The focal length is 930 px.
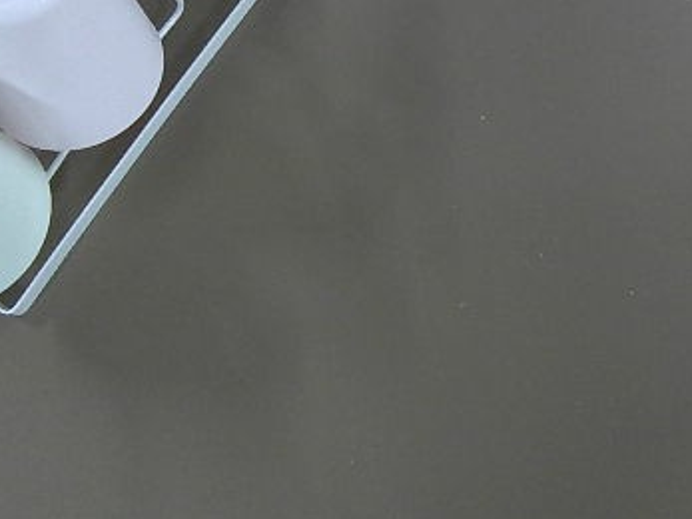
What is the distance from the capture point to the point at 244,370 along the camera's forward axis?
1.497 ft

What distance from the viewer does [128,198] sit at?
1.535 feet

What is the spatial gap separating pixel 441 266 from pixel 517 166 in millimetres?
64

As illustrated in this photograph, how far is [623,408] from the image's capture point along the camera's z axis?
17.58 inches

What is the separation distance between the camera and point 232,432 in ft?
1.487

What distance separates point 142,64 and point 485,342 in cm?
20.6

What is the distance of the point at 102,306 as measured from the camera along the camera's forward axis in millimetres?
463

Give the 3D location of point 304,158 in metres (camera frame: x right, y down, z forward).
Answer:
(-0.021, -0.051, 0.467)

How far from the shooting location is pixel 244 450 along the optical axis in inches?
17.80

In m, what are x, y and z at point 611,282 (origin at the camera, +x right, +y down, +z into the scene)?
(0.131, 0.012, 0.453)

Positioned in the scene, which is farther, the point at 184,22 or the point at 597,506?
the point at 184,22

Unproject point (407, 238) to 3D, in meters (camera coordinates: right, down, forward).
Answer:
(0.031, -0.010, 0.460)

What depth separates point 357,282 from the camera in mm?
459

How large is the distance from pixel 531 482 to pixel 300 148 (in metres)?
0.198

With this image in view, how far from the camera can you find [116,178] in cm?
46.8

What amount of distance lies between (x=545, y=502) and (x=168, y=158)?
0.248 meters

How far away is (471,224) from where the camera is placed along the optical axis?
1.508 ft

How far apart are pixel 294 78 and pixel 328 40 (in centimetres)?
2.7

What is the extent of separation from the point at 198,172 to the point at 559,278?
0.187 metres
